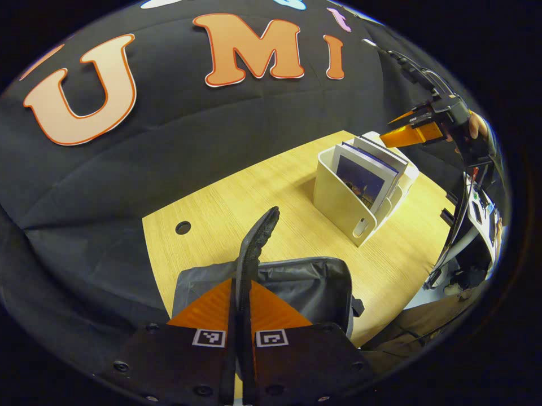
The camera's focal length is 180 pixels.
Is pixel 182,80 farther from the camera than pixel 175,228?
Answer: No.
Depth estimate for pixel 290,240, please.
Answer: ~50.6 cm.
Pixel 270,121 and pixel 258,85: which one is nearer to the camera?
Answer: Pixel 258,85.
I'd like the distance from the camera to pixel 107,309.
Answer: ~38.4 cm.
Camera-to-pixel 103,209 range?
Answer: ~42.9 cm.
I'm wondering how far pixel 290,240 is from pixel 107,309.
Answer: ~82.7 cm.
